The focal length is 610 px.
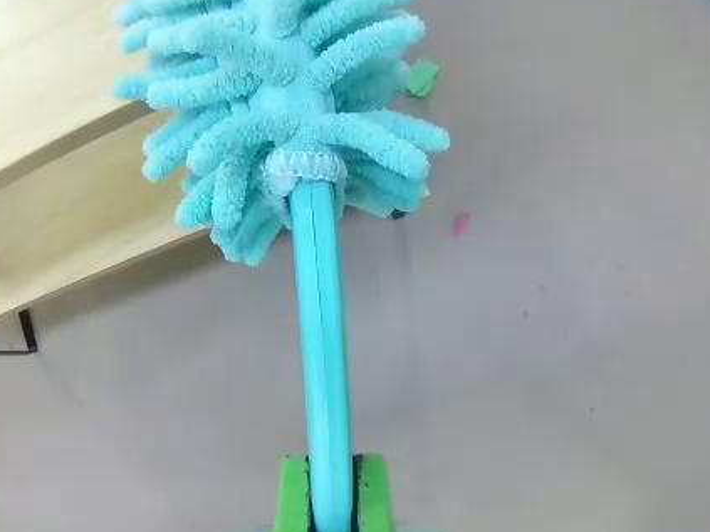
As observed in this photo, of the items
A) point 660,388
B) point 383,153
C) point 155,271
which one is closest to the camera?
point 383,153

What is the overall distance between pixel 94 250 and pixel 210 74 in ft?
1.039

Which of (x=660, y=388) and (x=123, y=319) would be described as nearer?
(x=660, y=388)

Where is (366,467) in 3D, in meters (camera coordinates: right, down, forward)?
(0.003, 0.046, 0.134)

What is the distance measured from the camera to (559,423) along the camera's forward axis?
1.607ft

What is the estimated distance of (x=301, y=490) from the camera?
0.127m

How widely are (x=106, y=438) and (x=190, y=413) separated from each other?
0.105 metres

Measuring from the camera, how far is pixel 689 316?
0.476 m

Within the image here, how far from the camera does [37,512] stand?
586 millimetres

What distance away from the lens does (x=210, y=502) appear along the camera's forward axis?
1.791 feet

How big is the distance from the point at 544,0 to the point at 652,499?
1.499ft

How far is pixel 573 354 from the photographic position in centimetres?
49.4

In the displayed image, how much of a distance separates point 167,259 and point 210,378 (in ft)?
0.415

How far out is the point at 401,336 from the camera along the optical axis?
20.74 inches

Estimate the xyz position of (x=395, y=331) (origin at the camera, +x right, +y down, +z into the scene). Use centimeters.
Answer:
(3.5, 5.6, 52.8)

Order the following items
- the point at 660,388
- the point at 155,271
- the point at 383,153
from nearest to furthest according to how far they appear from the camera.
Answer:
the point at 383,153, the point at 660,388, the point at 155,271

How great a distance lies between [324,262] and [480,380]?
399mm

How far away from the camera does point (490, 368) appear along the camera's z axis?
508 millimetres

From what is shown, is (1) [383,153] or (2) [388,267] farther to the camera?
(2) [388,267]

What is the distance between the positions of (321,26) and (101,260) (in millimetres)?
328

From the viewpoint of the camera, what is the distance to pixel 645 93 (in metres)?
0.499

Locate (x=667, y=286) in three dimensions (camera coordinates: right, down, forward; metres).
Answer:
(0.270, 0.012, 0.482)
